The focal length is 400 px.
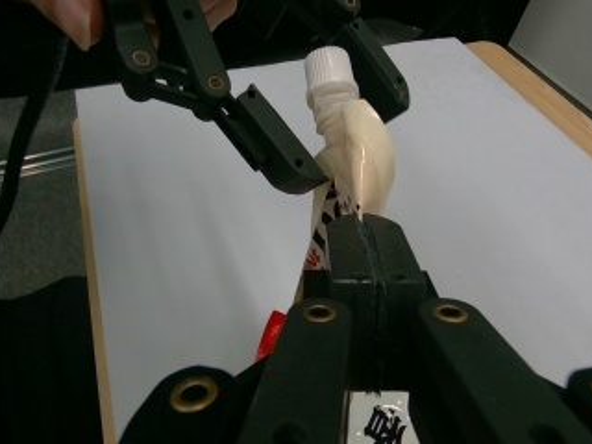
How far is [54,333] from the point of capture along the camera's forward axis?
1.244ft

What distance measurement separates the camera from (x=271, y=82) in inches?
18.84

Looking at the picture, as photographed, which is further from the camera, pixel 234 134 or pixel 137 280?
pixel 137 280

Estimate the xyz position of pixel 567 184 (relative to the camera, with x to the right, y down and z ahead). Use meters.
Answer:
(0.276, -0.039, 0.387)

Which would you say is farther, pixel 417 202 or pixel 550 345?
pixel 417 202

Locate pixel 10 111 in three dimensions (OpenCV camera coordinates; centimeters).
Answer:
(-94.8, -36.7, 139.7)

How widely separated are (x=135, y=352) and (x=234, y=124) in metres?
0.20

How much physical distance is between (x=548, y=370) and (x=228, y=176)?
1.005 ft

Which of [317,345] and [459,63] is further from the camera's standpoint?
[459,63]

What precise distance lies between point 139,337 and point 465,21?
5.081 feet

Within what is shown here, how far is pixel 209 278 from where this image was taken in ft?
1.04

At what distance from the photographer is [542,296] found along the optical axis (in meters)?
0.31

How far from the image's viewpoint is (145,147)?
40.5 centimetres

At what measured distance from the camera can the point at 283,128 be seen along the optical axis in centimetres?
14.0

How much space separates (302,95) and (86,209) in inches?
10.09

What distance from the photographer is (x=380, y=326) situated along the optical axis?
7.8 centimetres

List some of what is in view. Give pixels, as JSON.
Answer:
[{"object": "white screw cap", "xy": [330, 65]}, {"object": "pouch", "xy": [354, 167]}]

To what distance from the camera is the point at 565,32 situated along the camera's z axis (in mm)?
1337
